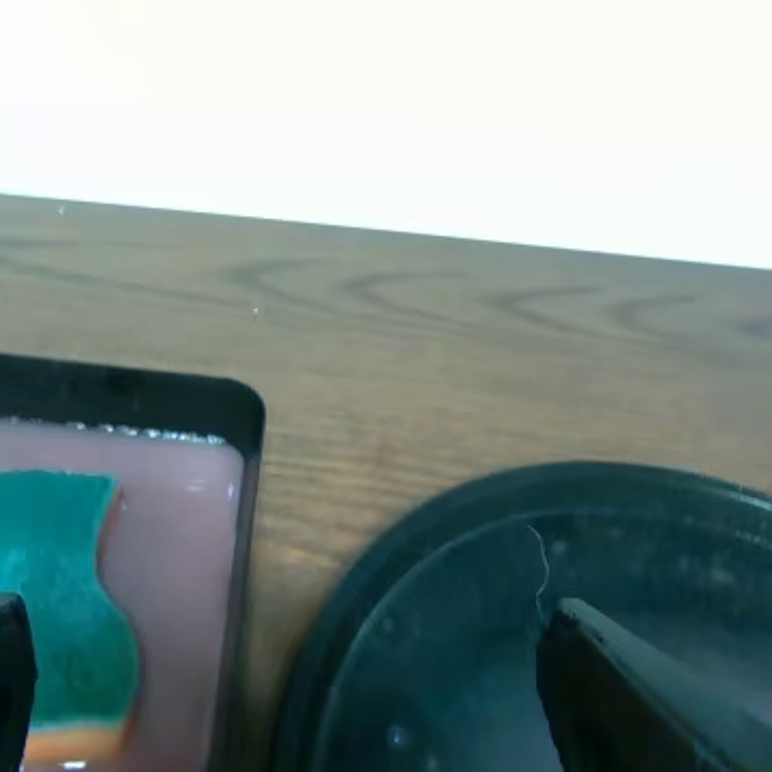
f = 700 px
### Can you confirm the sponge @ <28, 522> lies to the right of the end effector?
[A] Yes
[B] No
[B] No

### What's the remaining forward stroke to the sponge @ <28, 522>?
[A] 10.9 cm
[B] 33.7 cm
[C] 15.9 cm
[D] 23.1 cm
[C] 15.9 cm

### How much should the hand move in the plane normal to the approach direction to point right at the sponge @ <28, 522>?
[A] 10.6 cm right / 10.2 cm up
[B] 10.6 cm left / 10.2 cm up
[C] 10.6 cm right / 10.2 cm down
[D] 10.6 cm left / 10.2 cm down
[D] 10.6 cm left / 10.2 cm down

